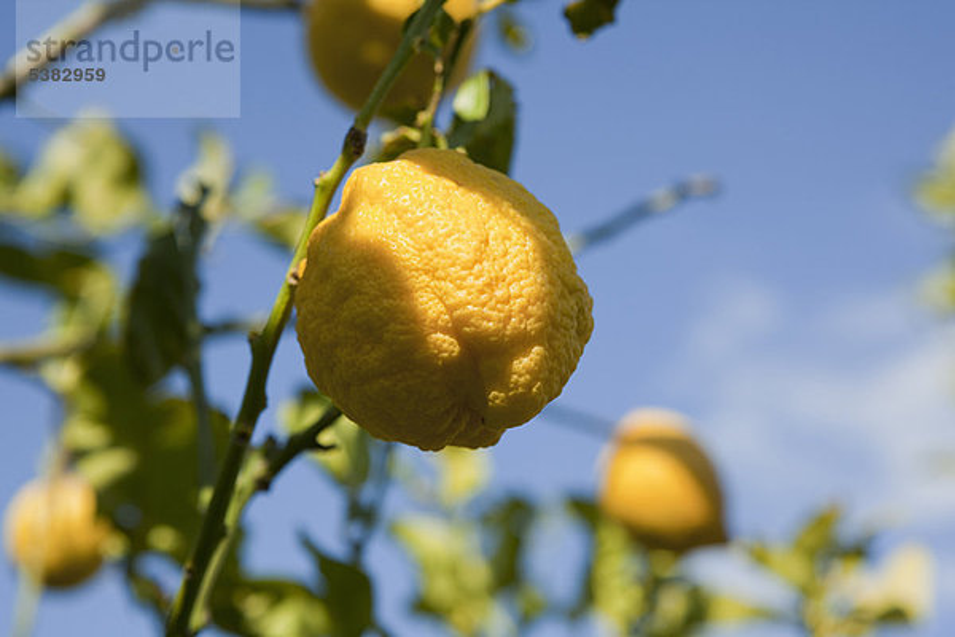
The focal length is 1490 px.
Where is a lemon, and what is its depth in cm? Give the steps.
Pixel: (440, 301)
Edge pixels: (370, 168), (503, 429)
Size in pixels = √((503 - 370)² + (429 - 168)²) = 293 px
Real size ≈ 7.1 cm
Depth = focal length × real size / size in pixels = 1490 × 7.1 / 293 = 36.1 cm
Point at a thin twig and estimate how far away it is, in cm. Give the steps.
Pixel: (253, 486)
Edge pixels: (190, 623), (330, 406)
Size in pixels = √((330 - 190)² + (623 - 406)²) = 258 px
Real size ≈ 7.1 cm
Depth = focal length × real size / size in pixels = 1490 × 7.1 / 258 = 41.0 cm
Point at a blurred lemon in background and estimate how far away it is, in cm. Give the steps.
Pixel: (662, 483)
Edge pixels: (627, 416), (696, 547)
Size in pixels = √((696 - 627)² + (547 - 416)²) = 148 px
Real size ≈ 8.1 cm
Depth = focal length × real size / size in pixels = 1490 × 8.1 / 148 = 81.5 cm
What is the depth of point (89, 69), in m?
0.596
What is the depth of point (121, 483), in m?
0.668
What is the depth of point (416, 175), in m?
0.370
